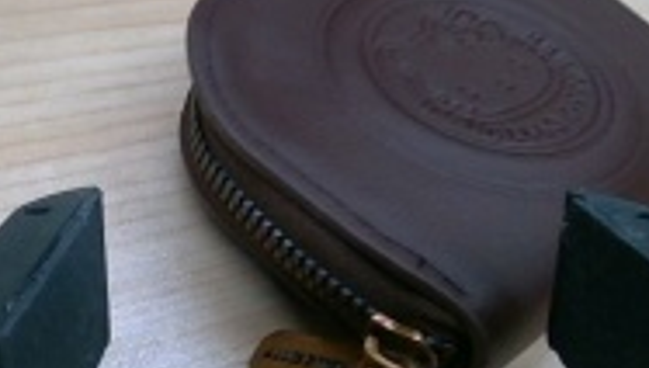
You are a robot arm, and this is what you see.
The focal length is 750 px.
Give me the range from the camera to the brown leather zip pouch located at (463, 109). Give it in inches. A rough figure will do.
5 inches
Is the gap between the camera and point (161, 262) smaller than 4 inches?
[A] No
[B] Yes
[A] No
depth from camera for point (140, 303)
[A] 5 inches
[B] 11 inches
[A] 5 inches
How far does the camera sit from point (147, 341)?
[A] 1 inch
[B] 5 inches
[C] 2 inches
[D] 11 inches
[B] 5 inches
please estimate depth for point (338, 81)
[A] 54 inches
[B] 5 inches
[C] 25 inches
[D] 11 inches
[B] 5 inches
